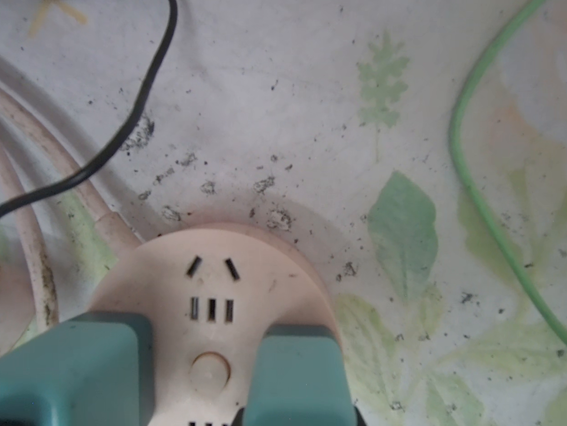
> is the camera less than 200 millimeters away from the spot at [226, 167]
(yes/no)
yes
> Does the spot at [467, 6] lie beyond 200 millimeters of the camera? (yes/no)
no
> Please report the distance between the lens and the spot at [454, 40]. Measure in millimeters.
roughly 131 millimeters
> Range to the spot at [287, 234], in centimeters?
roughly 13.6 centimeters
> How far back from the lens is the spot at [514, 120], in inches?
roughly 5.1 inches
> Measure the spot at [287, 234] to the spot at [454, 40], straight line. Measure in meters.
roughly 0.102 meters
